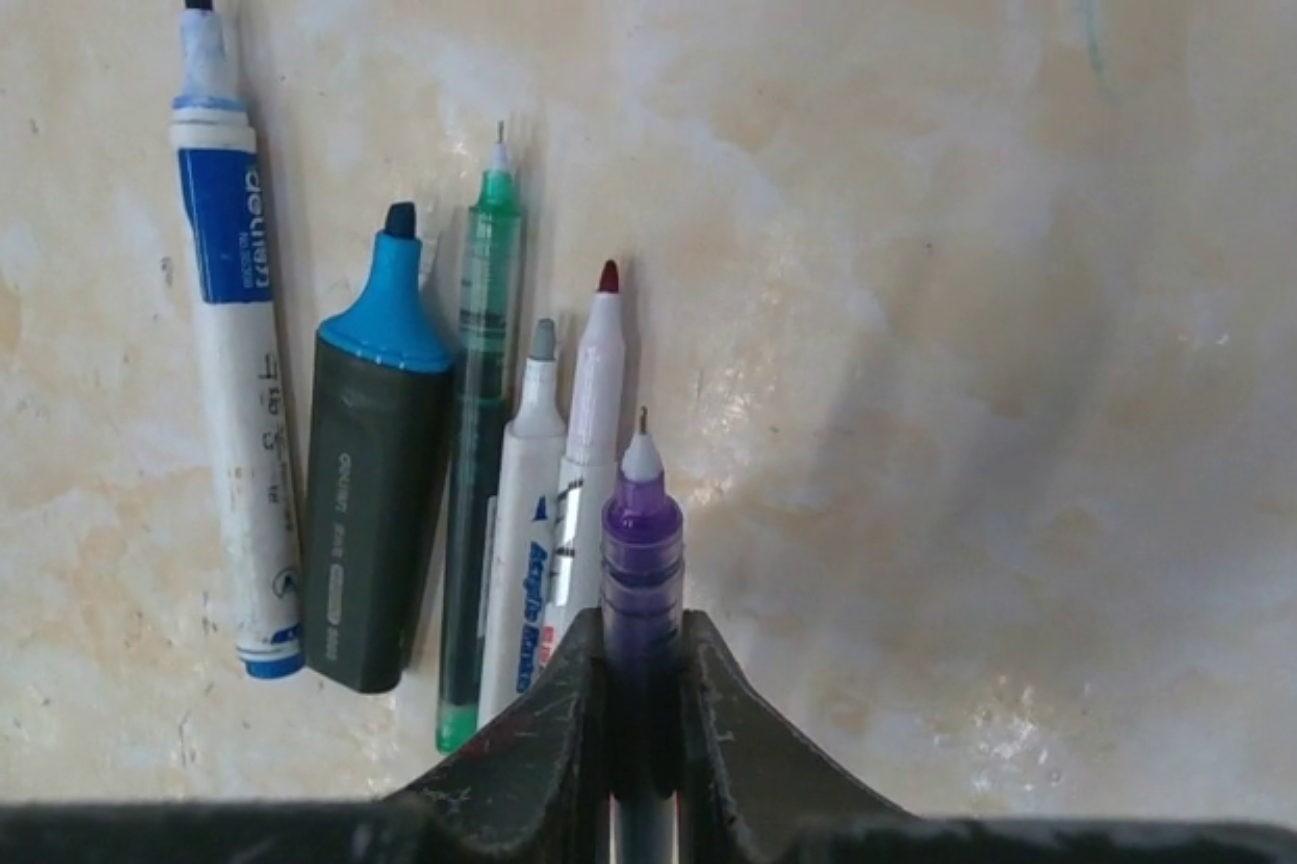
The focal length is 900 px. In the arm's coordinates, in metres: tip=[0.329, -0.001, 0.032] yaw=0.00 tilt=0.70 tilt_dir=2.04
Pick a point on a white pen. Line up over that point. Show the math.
White pen: at (592, 444)
Going straight down, the gripper lands at: (691, 587)
Offset right in the picture: about -0.016 m
Offset up in the picture: about 0.027 m
Picture right, in the arm's axes = (cos(yaw), sin(yaw)) = (cos(0.00), sin(0.00)) = (1.000, 0.000)
Picture up, in the arm's axes = (-sin(yaw), cos(yaw)) = (0.000, 1.000)
Move = offset right * picture right + offset up * picture up = -0.016 * (1.000, 0.000) + 0.027 * (0.000, 1.000) = (-0.016, 0.027) m
Target = tip + move = (0.329, -0.001) + (-0.016, 0.027) = (0.313, 0.026) m
Distance to move = sqrt((-0.016)^2 + 0.027^2) = 0.031 m
Lined up to begin with (within 0.02 m)? 0.031 >= 0.02, so no
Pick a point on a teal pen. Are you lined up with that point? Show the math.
Teal pen: at (494, 219)
Going straight down, the gripper lands at: (691, 587)
Offset right in the picture: about -0.033 m
Offset up in the picture: about 0.065 m
Picture right, in the arm's axes = (cos(yaw), sin(yaw)) = (cos(0.00), sin(0.00)) = (1.000, 0.000)
Picture up, in the arm's axes = (-sin(yaw), cos(yaw)) = (0.000, 1.000)
Move = offset right * picture right + offset up * picture up = -0.033 * (1.000, 0.000) + 0.065 * (0.000, 1.000) = (-0.033, 0.065) m
Target = tip + move = (0.329, -0.001) + (-0.033, 0.065) = (0.296, 0.064) m
Distance to move = sqrt((-0.033)^2 + 0.065^2) = 0.073 m
Lined up (within 0.02 m)? 0.073 >= 0.02, so no
